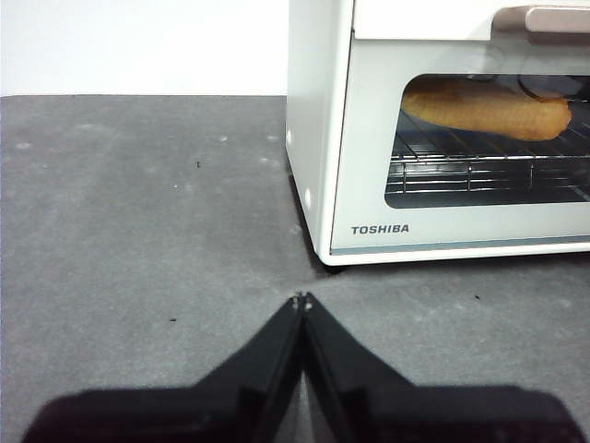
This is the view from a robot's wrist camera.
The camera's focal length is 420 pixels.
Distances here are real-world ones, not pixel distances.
> Straight-line distance, point (78, 80) to point (253, 89)?
27.5 centimeters
> Camera-wise, point (60, 216) or point (21, 293), which is closer?
Point (21, 293)
> How do point (345, 202) and point (151, 131) compare, which is closer to the camera?
Point (345, 202)
> Looking from the camera, how much further away is point (78, 80) than point (87, 305)?
37.6 centimeters
> In three-dimensional space, how far apart are point (60, 216) and point (21, 293)?
10.2 centimeters
